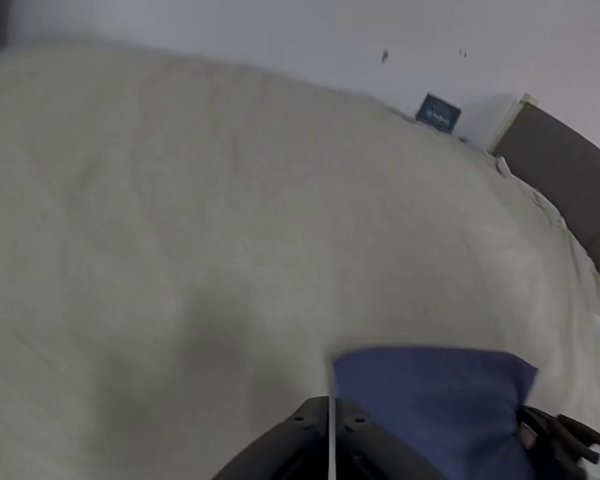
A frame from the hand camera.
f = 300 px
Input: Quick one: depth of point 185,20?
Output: 33.5 inches
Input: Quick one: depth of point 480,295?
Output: 13.2 inches
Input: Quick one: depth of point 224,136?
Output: 16.0 inches
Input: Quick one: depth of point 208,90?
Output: 21.5 inches
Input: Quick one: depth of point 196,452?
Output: 5.5 inches
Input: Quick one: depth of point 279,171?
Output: 15.0 inches
